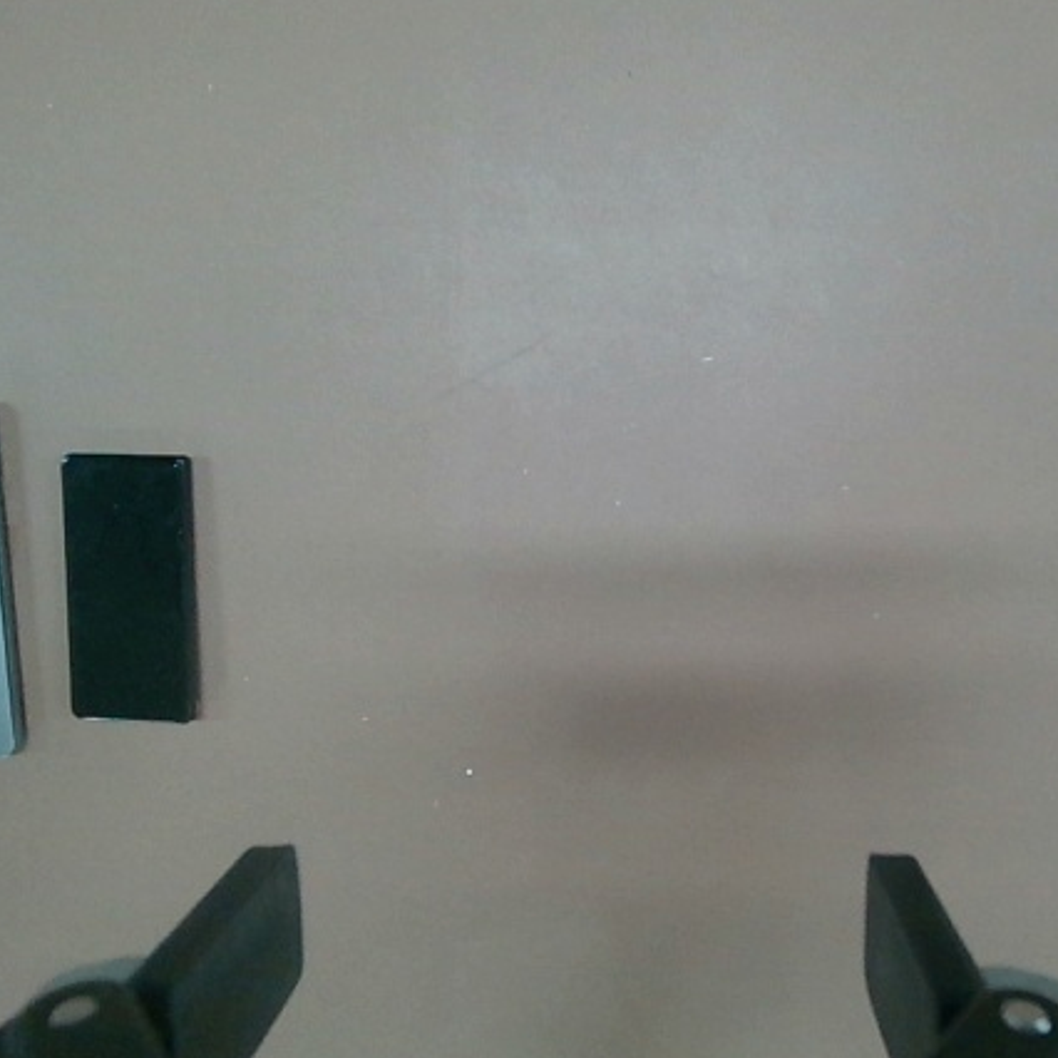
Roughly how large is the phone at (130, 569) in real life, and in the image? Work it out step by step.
Actual span ≈ 15.4 cm
Edges: (126, 456), (136, 719)
Apparent span = √((136 - 126)² + (719 - 456)²) = 263 px
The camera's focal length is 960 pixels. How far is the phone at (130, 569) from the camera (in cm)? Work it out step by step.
Distance from the camera = focal length · actual span / apparent span = 960 · 15.4 / 263 = 56.2 cm
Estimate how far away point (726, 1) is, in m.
0.51
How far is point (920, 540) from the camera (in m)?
0.54
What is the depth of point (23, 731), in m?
0.57
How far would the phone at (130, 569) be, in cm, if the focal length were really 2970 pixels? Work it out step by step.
Distance from the camera = focal length · actual span / apparent span = 2970 · 15.4 / 263 = 173.9 cm
